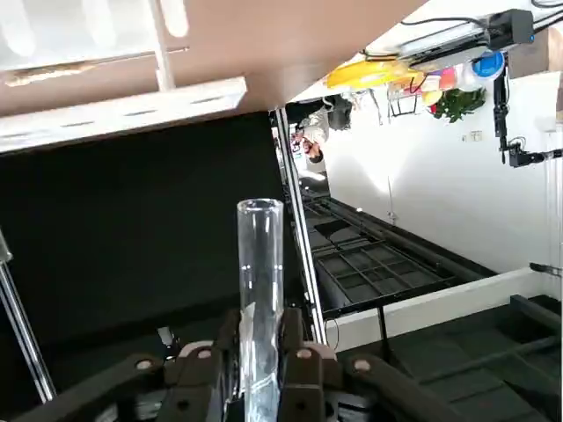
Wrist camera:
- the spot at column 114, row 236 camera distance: 134cm.
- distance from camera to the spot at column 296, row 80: 77cm.
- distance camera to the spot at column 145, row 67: 43cm.
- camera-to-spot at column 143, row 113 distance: 16cm.
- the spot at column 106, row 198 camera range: 131cm.
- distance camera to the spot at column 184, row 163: 134cm.
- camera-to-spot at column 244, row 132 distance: 137cm.
